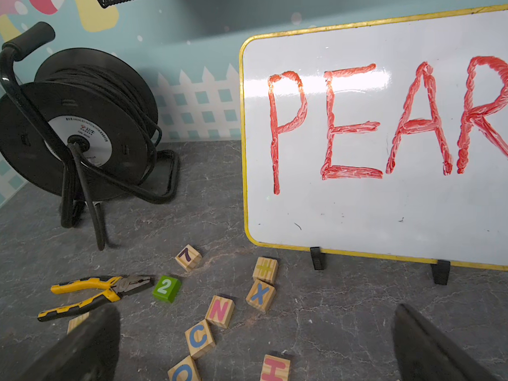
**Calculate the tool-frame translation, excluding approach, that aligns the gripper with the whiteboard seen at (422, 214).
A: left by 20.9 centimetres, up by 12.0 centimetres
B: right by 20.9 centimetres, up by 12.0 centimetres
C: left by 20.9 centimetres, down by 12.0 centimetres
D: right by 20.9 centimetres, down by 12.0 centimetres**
D: right by 20.9 centimetres, down by 12.0 centimetres

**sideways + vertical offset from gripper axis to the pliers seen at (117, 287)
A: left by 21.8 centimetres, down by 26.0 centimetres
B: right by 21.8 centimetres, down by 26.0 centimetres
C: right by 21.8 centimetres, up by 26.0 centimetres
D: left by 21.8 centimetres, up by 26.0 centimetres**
A: left by 21.8 centimetres, down by 26.0 centimetres

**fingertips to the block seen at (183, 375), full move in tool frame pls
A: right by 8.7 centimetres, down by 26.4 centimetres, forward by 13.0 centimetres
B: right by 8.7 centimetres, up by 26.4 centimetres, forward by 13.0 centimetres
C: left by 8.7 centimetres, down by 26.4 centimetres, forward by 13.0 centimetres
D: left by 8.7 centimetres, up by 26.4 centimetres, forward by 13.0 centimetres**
C: left by 8.7 centimetres, down by 26.4 centimetres, forward by 13.0 centimetres

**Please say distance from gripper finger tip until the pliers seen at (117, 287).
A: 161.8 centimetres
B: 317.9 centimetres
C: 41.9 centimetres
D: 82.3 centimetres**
C: 41.9 centimetres

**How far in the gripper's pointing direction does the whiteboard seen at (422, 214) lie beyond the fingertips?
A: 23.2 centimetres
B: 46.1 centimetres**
A: 23.2 centimetres

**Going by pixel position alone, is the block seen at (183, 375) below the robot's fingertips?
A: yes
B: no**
A: yes

